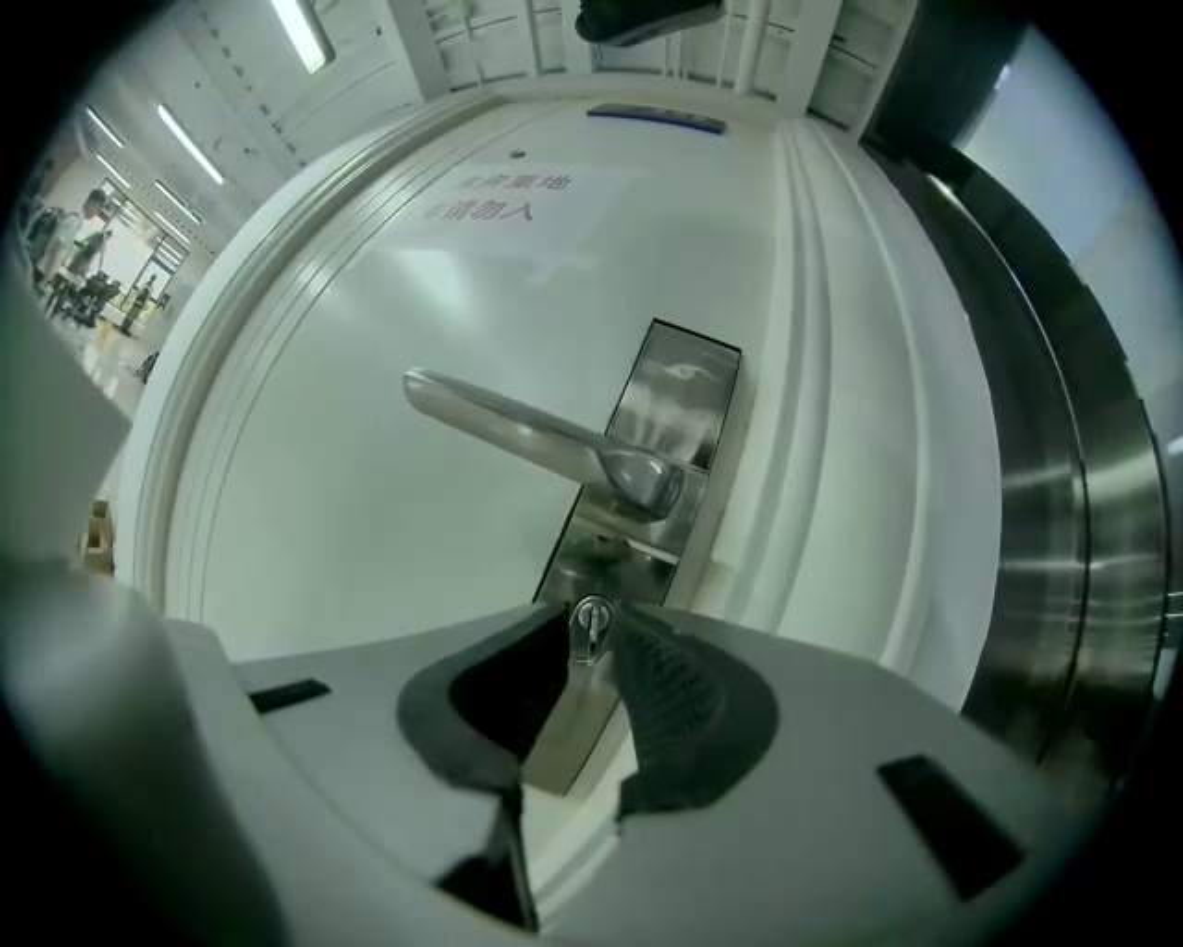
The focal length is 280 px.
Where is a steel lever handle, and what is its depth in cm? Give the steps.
Location: (535, 442)
Edges: (530, 460), (551, 415)
Size in the image = √((551 - 530)² + (460 - 415)²) = 50 px
True size ≈ 2.0 cm
Distance from the camera = focal length · true size / size in the image = 280 · 2.0 / 50 = 11.2 cm
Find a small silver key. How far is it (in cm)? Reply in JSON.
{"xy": [590, 629], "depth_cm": 14.4}
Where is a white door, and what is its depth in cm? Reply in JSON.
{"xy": [333, 481], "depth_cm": 18.2}
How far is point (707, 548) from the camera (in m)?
0.152
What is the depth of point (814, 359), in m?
0.145
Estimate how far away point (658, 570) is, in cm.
14.5
